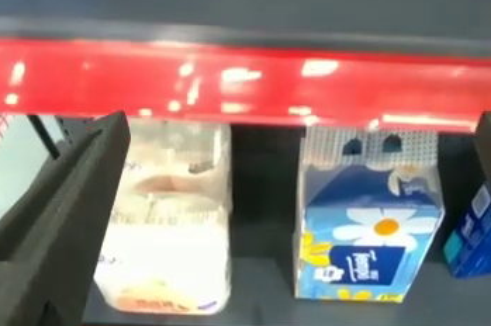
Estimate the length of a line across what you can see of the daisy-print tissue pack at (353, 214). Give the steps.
Actual size ≈ 13.7 cm
Edge pixels: (299, 212), (441, 218)
Size in pixels = √((441 − 299)² + (218 − 212)²) = 142 px
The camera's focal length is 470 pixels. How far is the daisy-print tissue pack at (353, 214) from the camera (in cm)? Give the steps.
Depth = focal length × actual size ÷ size in pixels = 470 × 13.7 ÷ 142 = 45.3 cm
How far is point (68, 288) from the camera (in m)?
0.088
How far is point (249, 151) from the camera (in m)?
0.736
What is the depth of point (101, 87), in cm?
24.0
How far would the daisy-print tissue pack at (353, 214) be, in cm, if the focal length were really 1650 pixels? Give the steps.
Depth = focal length × actual size ÷ size in pixels = 1650 × 13.7 ÷ 142 = 159.2 cm
